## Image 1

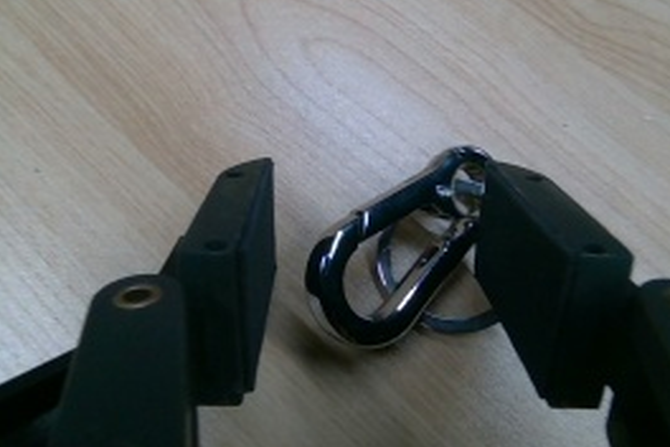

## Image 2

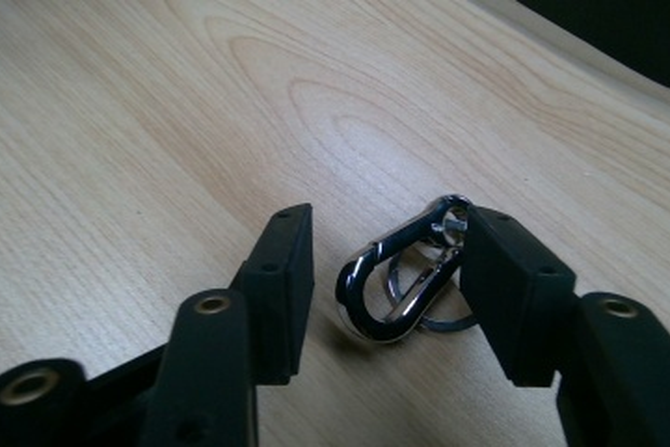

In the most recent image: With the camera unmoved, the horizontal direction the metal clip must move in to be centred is left.
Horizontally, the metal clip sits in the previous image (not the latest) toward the right.
